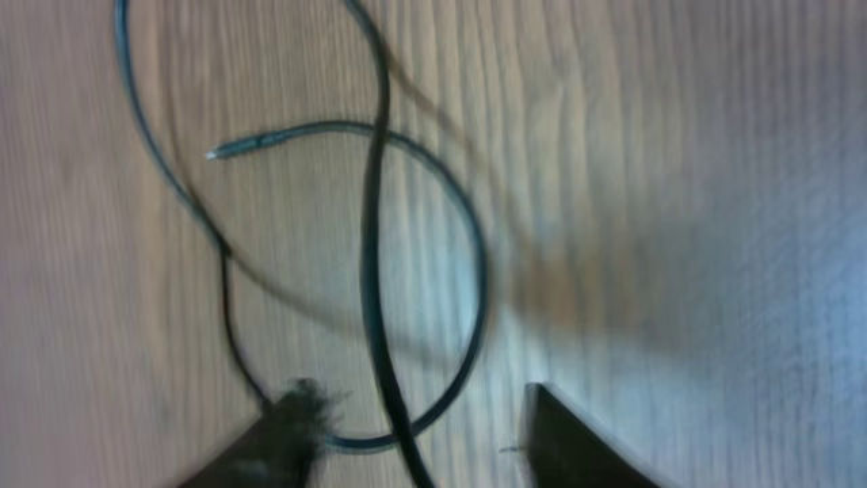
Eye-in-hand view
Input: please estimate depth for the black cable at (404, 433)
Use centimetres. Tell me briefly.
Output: Around 18.8 cm.
